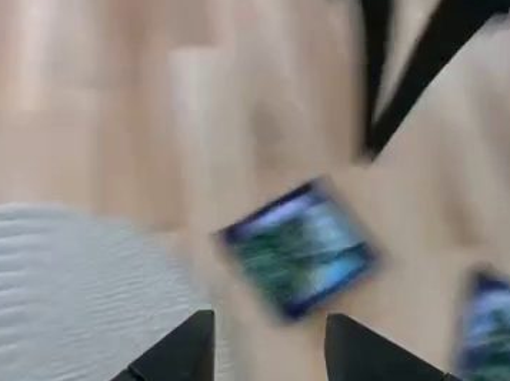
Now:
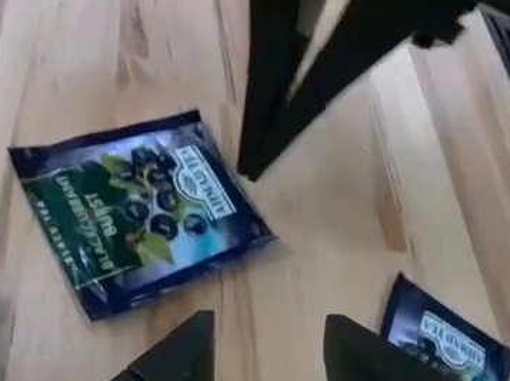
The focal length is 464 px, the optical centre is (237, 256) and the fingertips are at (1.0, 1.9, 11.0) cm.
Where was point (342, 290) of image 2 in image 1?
[438, 283]
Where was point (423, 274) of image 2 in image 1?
[499, 257]
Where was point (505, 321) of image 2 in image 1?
out of view
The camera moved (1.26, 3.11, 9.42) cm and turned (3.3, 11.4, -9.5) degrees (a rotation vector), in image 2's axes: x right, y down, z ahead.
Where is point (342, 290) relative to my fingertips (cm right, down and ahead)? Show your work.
Match in image 1: (438, 283)
Lens distortion: small
Corrected for the turn = (438, 283) rotated by (-3.3, -11.4, 9.5) degrees = (328, 331)
Shift in y = 331 - 290 = 41 px
Pixels from centre = 331 - 256 = 75 px
Depth = (focal length * move down - pixels from centre * move ahead) / shift = (464 * 3.11 - 75 * 9.42) / 41 = (1443.04 - 706.5) / 41 = 736.54 / 41 = 18.0 cm
Right of the camera = (x - centre x) * depth / focal length = (342 - 237) * 18.0 / 464 = 4.1 cm
Down from the camera = (y - centre y) * depth / focal length = (290 - 256) * 18.0 / 464 = 1.3 cm
Offset = (right, down, depth) - fingertips = (4.1, 1.3, 18.0) - (1.0, 1.9, 11.0) = (3.1, -0.6, 7.0) cm
Between the fingers? no
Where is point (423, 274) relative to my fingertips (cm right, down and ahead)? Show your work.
Match in image 1: (499, 257)
Lens distortion: small
Corrected for the turn = (499, 257) rotated by (-3.3, -11.4, 9.5) degrees = (384, 315)
Shift in y = 315 - 274 = 41 px
Pixels from centre = 315 - 256 = 59 px
Depth = (focal length * move down - pixels from centre * move ahead) / shift = (464 * 3.11 - 59 * 9.42) / 41 = (1443.04 - 555.78) / 41 = 887.26 / 41 = 21.6 cm
Right of the camera = (x - centre x) * depth / focal length = (423 - 237) * 21.6 / 464 = 8.7 cm
Down from the camera = (y - centre y) * depth / focal length = (274 - 256) * 21.6 / 464 = 0.8 cm
Offset = (right, down, depth) - fingertips = (8.7, 0.8, 21.6) - (1.0, 1.9, 11.0) = (7.7, -1.1, 10.6) cm
Between the fingers? no
